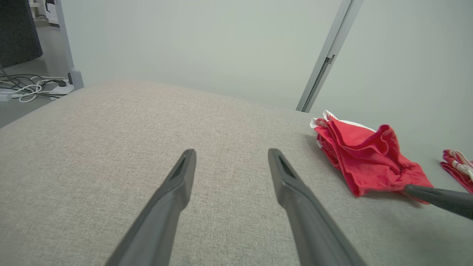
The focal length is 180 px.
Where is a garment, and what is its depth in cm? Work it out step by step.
Location: (365, 158)
Edge pixels: (342, 174), (396, 135)
Apparent size = sqrt((396 - 342)**2 + (174 - 135)**2) = 67 px
Real size ~ 8.7 cm
Distance from the camera = focal length * real size / apparent size = 180 * 8.7 / 67 = 23.4 cm
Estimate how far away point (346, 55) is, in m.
0.695
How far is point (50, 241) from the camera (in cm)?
14.8
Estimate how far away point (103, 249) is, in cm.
15.3
